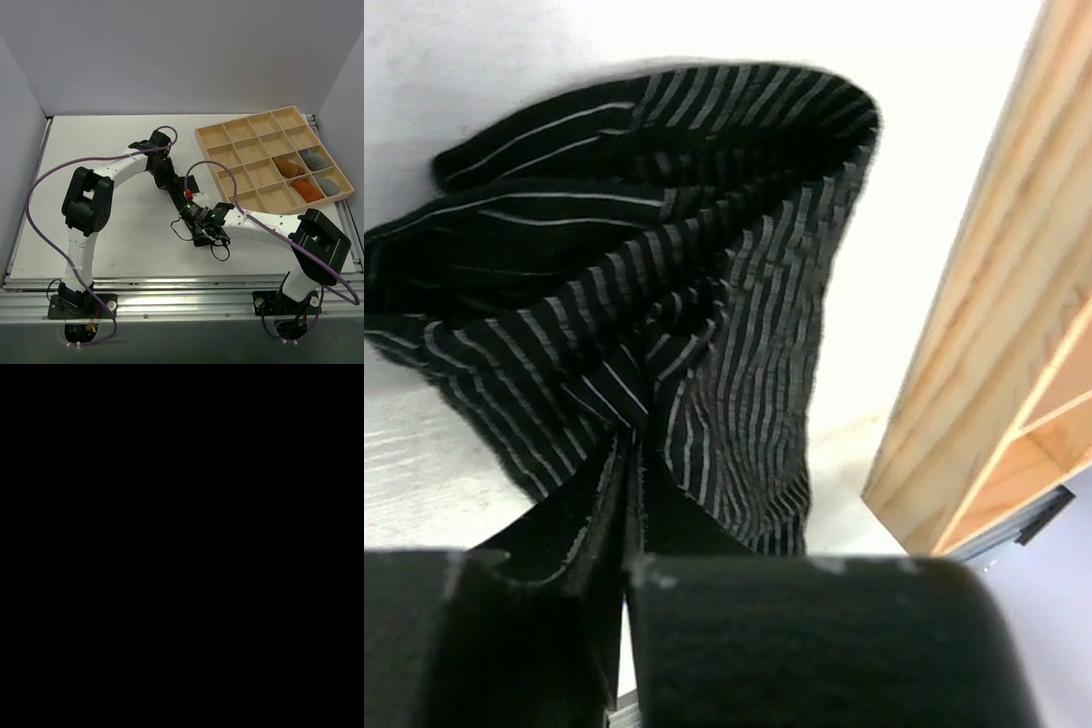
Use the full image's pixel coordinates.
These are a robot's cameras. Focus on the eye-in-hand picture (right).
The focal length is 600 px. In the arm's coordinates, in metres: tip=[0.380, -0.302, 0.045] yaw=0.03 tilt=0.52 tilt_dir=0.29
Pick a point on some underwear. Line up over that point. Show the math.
Underwear: pixel (629, 290)
Where the gripper would land: (588, 370)
Error right in the image ≈ 0.006 m
Error up in the image ≈ 0.035 m
Image right, in the arm's axes = (cos(yaw), sin(yaw)) = (cos(0.03), sin(0.03)) = (1.000, 0.030)
Image up, in the arm's axes = (-sin(yaw), cos(yaw)) = (-0.030, 1.000)
Move = error right × image right + error up × image up = 0.006 × (1.000, 0.030) + 0.035 × (-0.030, 1.000) = (0.005, 0.035) m
Target = tip + move = (0.380, -0.302) + (0.005, 0.035) = (0.385, -0.267) m
Length of the move = √(0.005² + 0.035²) = 0.035 m
Lined up already (within 0.02 m)? 0.035 ≥ 0.02, so no
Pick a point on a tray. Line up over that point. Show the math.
Tray: pixel (998, 335)
Where the gripper would land: (588, 370)
Error right in the image ≈ 0.145 m
Error up in the image ≈ -0.022 m, after correcting for the viewing angle (in raw pixels, the point is above the landing spot)
Image right, in the arm's axes = (cos(yaw), sin(yaw)) = (cos(0.03), sin(0.03)) = (1.000, 0.030)
Image up, in the arm's axes = (-sin(yaw), cos(yaw)) = (-0.030, 1.000)
Move = error right × image right + error up × image up = 0.145 × (1.000, 0.030) + (-0.022) × (-0.030, 1.000) = (0.146, -0.018) m
Target = tip + move = (0.380, -0.302) + (0.146, -0.018) = (0.526, -0.320) m
Length of the move = √(0.146² + (-0.018)²) = 0.147 m
Lined up already (within 0.02 m)? 0.147 ≥ 0.02, so no
